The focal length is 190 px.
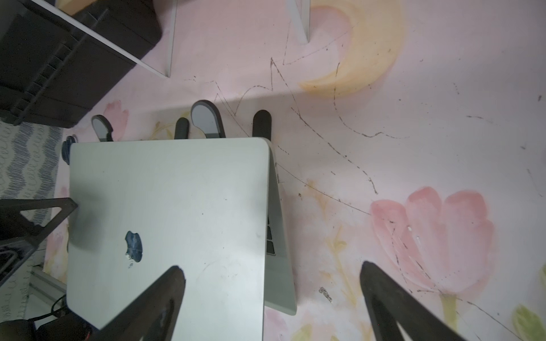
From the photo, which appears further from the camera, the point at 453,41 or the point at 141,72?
the point at 141,72

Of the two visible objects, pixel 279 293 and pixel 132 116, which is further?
pixel 132 116

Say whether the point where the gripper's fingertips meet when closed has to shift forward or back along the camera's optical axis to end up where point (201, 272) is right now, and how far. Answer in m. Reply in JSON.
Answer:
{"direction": "forward", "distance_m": 0.068}

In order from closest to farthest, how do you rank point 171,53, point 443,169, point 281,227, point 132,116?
point 281,227 → point 443,169 → point 171,53 → point 132,116

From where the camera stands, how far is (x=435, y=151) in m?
0.20

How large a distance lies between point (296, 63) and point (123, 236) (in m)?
0.30

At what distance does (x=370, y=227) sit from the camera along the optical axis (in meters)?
0.22

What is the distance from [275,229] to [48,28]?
486 millimetres

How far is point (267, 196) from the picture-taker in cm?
14.3

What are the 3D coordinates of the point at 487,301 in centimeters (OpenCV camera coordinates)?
(20.2, 11.7, 17.7)

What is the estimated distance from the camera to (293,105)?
275mm

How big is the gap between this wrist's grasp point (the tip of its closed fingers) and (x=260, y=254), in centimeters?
4.9

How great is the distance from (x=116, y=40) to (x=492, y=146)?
0.59 meters

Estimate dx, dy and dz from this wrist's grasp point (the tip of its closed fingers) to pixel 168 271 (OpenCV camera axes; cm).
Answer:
(-4.7, -0.6, -0.8)

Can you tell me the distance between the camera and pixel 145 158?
0.669 ft

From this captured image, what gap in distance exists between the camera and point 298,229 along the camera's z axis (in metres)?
0.25

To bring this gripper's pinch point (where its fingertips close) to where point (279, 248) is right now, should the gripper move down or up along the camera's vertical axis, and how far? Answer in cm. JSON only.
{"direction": "down", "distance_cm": 2.7}

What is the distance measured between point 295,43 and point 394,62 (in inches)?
5.37

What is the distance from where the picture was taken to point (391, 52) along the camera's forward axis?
0.23 m

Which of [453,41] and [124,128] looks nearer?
[453,41]

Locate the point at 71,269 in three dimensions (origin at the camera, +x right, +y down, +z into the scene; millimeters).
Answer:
(-266, 129, 255)

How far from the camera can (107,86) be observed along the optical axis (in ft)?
1.51

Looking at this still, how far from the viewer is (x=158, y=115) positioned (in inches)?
15.42

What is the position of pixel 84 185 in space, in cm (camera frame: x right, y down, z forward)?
(-24.4, 2.4, 25.1)

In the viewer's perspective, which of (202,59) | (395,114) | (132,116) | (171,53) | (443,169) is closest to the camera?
(443,169)

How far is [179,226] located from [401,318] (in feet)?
0.56

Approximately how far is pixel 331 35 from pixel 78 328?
68.9 cm
